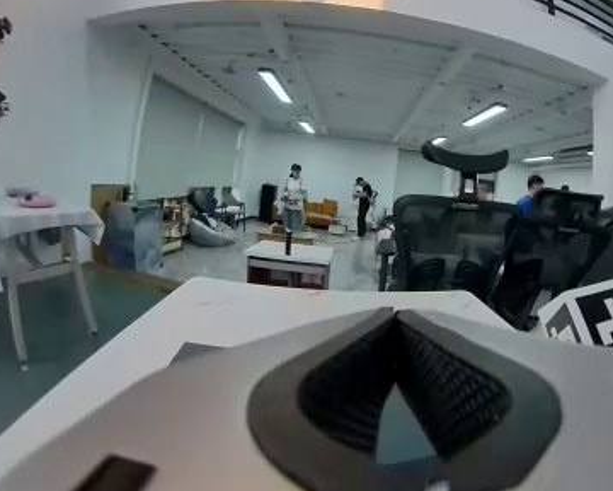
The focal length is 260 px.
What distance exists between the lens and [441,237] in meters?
0.935

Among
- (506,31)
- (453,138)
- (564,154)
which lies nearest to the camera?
(506,31)

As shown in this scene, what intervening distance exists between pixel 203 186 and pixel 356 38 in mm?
4278

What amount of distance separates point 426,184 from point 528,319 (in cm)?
422.4

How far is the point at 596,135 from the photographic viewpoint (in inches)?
50.07

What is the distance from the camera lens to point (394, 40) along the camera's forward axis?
200.7 cm

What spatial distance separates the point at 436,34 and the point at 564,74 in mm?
1487

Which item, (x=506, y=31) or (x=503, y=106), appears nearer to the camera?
(x=506, y=31)

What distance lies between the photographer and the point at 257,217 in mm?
5800

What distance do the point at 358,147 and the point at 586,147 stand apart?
4.410m

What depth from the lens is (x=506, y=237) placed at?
839mm

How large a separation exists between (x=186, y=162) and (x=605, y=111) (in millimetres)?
6109

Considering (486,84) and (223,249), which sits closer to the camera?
(486,84)

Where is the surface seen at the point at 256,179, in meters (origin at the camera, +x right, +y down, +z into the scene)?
(-1.097, -1.348, 5.512)

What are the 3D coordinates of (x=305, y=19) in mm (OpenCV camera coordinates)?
(-172, -2198, 2013)

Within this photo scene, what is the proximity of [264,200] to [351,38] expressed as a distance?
3795 millimetres

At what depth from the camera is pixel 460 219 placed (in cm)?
86.4

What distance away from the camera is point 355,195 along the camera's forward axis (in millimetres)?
5082

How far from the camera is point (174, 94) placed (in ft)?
11.996

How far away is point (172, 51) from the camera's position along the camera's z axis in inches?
121.83

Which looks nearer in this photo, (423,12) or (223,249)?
(423,12)

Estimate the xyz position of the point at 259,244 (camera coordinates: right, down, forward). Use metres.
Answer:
(-0.388, -0.004, 2.242)

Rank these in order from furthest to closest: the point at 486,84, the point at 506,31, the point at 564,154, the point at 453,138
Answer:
1. the point at 453,138
2. the point at 564,154
3. the point at 486,84
4. the point at 506,31
